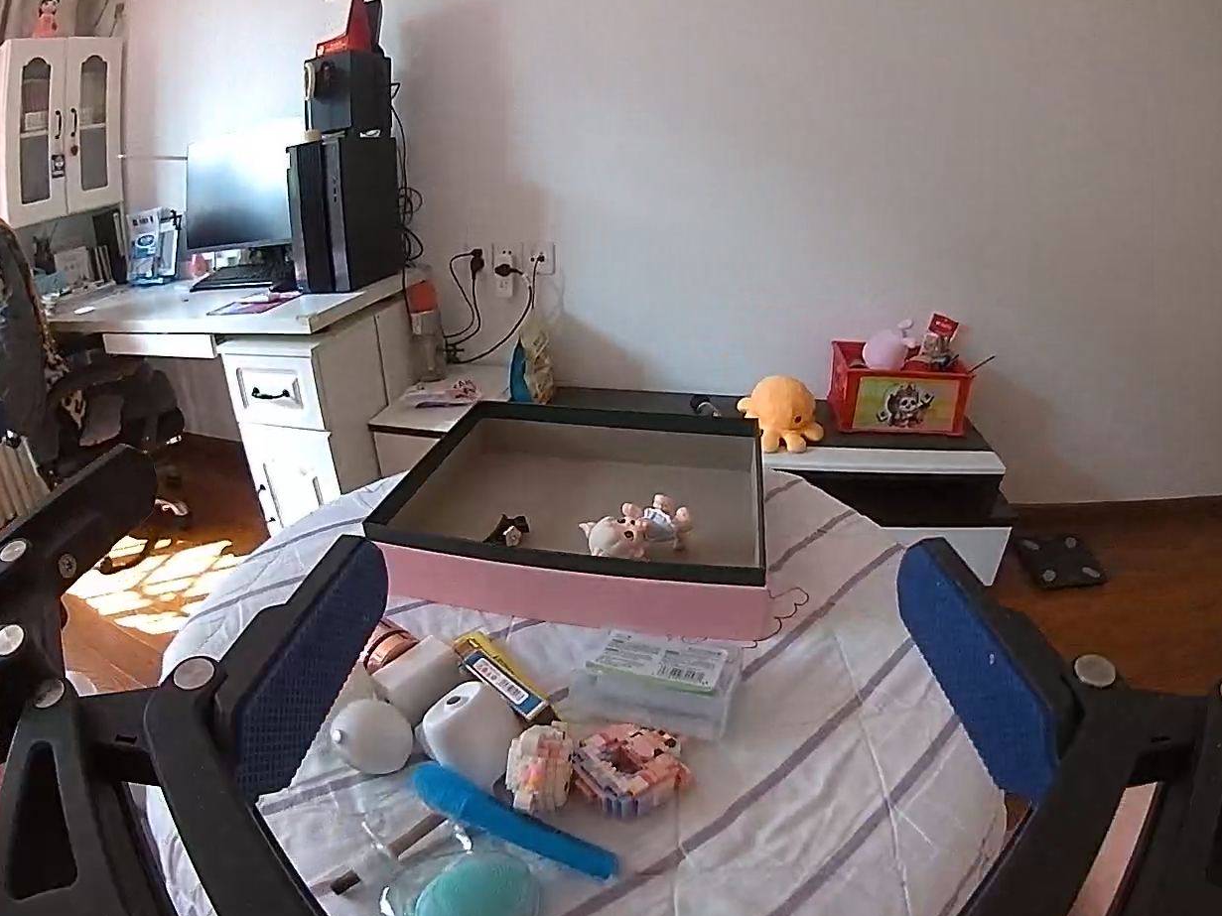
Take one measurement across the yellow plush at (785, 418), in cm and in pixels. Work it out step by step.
Real size ≈ 17.8 cm
Endpoints: (762, 380), (804, 449)
Apparent size = √((804 − 762)² + (449 − 380)²) = 81 px
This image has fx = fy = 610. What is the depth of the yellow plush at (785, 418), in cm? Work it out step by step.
Depth = focal length × real size ÷ apparent size = 610 × 17.8 ÷ 81 = 134.0 cm
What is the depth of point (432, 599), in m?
0.402
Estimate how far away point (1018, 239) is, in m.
1.382
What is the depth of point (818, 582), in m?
0.422
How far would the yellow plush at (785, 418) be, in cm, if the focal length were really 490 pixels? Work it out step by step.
Depth = focal length × real size ÷ apparent size = 490 × 17.8 ÷ 81 = 107.7 cm
